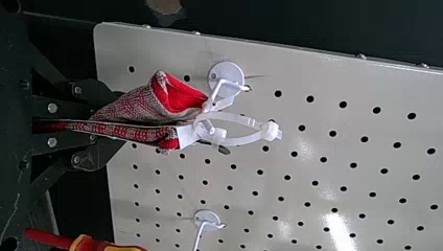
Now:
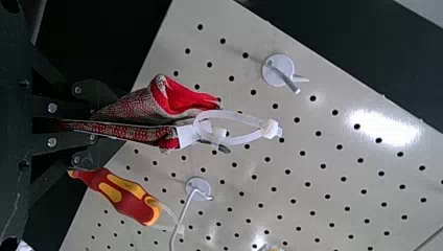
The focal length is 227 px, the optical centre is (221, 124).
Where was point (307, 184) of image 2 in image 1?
[314, 183]
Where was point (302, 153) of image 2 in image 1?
[294, 153]
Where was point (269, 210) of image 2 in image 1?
[286, 220]
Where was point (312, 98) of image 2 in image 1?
[278, 94]
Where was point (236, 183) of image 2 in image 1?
[241, 204]
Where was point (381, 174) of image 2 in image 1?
[398, 145]
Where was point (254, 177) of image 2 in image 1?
[255, 193]
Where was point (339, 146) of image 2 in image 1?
[332, 133]
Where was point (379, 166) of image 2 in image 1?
[391, 138]
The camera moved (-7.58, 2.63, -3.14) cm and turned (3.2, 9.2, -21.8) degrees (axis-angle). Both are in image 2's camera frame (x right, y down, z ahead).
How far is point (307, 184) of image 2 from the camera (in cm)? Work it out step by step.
In image 1: (314, 183)
Lens distortion: small
Corrected for the turn = (314, 183) rotated by (-3.2, -9.2, 21.8) degrees = (246, 217)
Disparity in x = 246 − 307 = -61 px
Pixels from centre = 246 − 221 = 25 px
Depth = (focal length × move right − pixels from centre × move ahead) / disparity = (227 × (-7.58) − 25 × (-3.14)) / (-61) = (-1720.66 − (-78.5)) / (-61) = -1642.16 / (-61) = 26.9 cm
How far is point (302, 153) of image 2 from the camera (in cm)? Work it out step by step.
In image 1: (294, 153)
Lens distortion: small
Corrected for the turn = (294, 153) rotated by (-3.2, -9.2, 21.8) degrees = (239, 182)
Disparity in x = 239 − 302 = -63 px
Pixels from centre = 239 − 221 = 18 px
Depth = (focal length × move right − pixels from centre × move ahead) / disparity = (227 × (-7.58) − 18 × (-3.14)) / (-63) = (-1720.66 − (-56.52)) / (-63) = -1664.14 / (-63) = 26.4 cm
